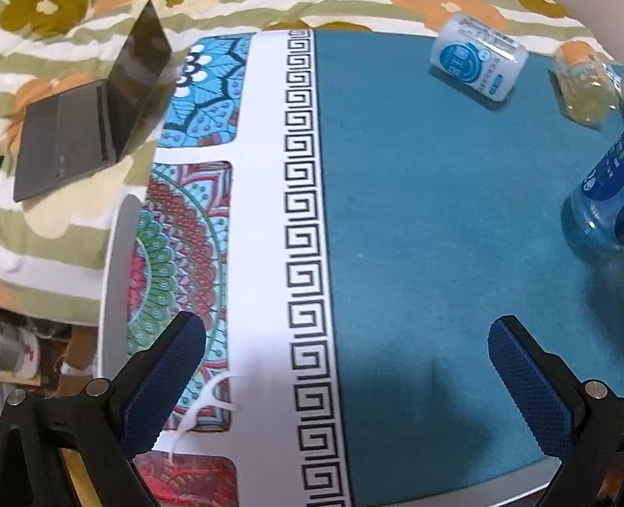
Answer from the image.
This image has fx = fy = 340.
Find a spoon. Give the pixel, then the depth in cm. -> not in view
Depth to the open laptop, please. I need it in cm. Leave out the unit. -> 50.8
Which one is more in the foreground, pixel (206,309) or pixel (521,26)? -> pixel (206,309)
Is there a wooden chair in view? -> nope
